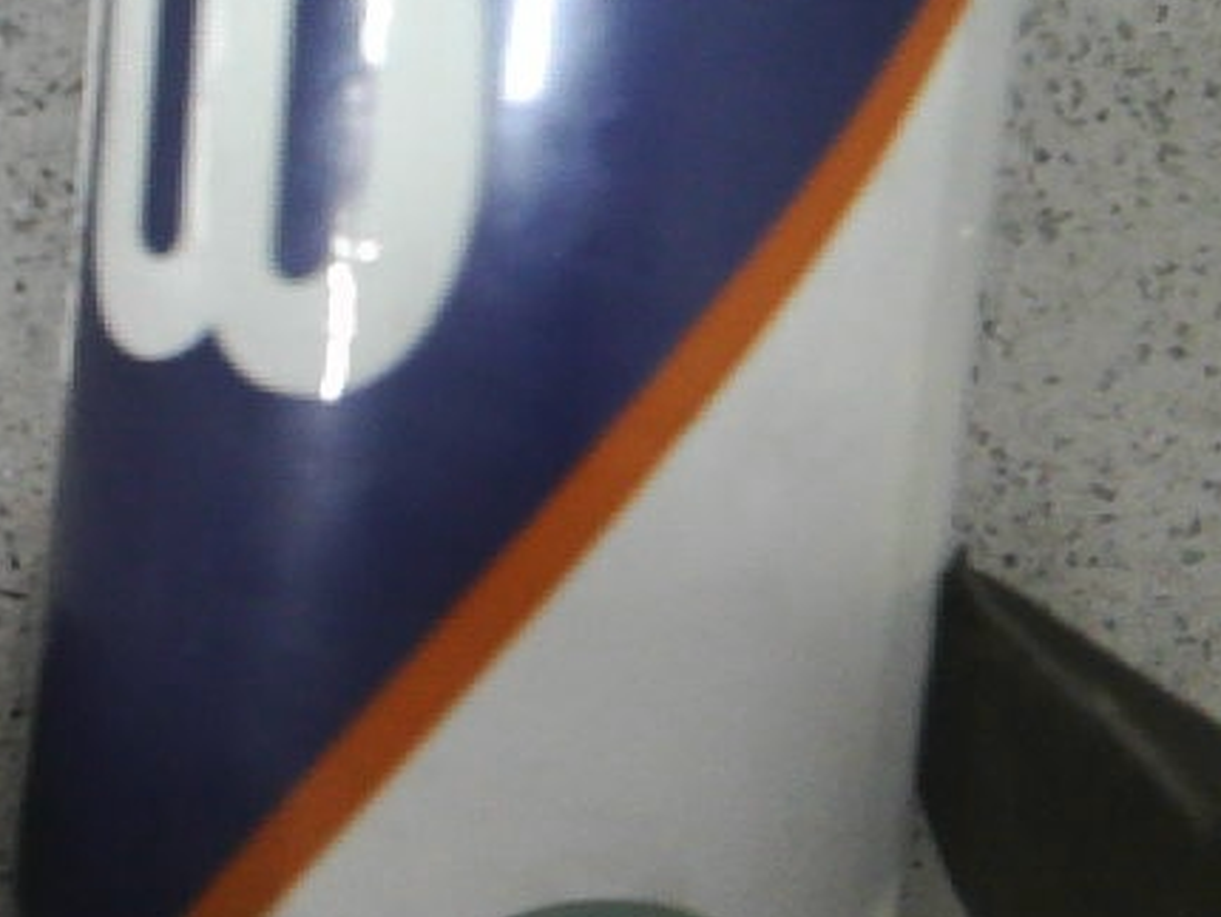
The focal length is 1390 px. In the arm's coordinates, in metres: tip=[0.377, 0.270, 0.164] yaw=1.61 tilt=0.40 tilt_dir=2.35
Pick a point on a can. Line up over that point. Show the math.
Can: pixel (557, 4)
Where the gripper would land: (455, 694)
Offset right in the image ≈ -0.002 m
Offset up in the image ≈ 0.053 m
Image right, in the arm's axes = (cos(yaw), sin(yaw)) = (cos(1.61), sin(1.61)) = (-0.039, 0.999)
Image up, in the arm's axes = (-sin(yaw), cos(yaw)) = (-0.999, -0.039)
Move = offset right * image right + offset up * image up = -0.002 * (-0.039, 0.999) + 0.053 * (-0.999, -0.039) = (-0.053, -0.004) m
New position = tip + move = (0.377, 0.270) + (-0.053, -0.004) = (0.324, 0.266) m
Distance to move = sqrt((-0.053)^2 + (-0.004)^2) = 0.053 m
Lined up already (within 0.02 m)? 0.053 >= 0.02, so no
